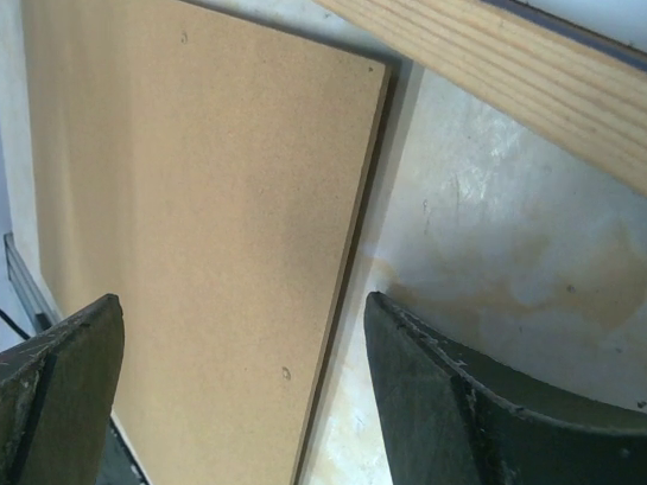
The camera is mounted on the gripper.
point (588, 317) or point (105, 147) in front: point (588, 317)
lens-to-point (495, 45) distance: 10.8 cm
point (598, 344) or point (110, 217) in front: point (598, 344)
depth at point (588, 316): 11.0 cm
